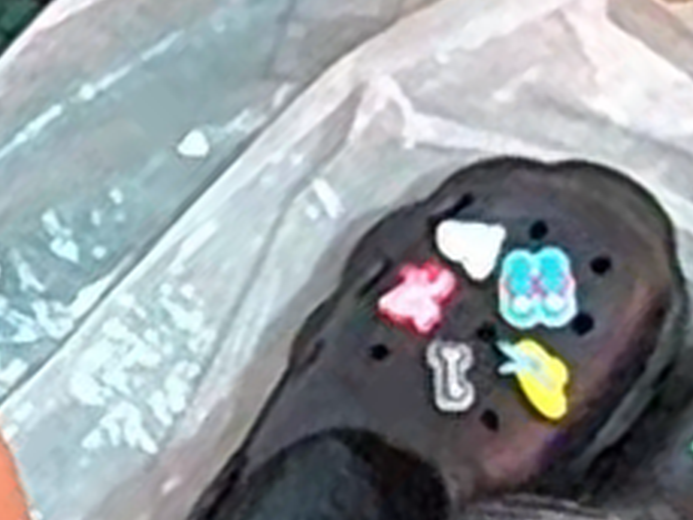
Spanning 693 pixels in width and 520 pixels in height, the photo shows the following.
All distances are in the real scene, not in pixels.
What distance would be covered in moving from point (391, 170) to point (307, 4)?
7.8 cm

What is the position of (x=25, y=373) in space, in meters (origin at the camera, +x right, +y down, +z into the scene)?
(-0.118, 0.042, 0.645)

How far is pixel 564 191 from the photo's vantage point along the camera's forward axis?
61.4 cm

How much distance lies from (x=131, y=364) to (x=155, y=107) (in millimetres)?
100

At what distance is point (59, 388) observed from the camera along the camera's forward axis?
641 mm

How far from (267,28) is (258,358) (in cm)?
12.8

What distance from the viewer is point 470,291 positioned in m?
0.584

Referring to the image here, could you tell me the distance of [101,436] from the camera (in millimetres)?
640

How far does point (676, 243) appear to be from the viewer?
0.641 metres

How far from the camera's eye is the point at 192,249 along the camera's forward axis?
0.649 meters

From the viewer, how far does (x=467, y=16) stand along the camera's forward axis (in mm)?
645

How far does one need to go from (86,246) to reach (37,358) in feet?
0.151

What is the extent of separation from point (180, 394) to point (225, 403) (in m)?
0.017

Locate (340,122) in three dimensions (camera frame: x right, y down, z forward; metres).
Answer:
(-0.002, -0.050, 0.646)

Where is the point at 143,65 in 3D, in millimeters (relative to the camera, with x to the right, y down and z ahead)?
(-77, -74, 670)

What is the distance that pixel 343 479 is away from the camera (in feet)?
1.953

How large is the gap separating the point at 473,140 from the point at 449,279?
80mm

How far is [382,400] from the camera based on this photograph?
569 millimetres
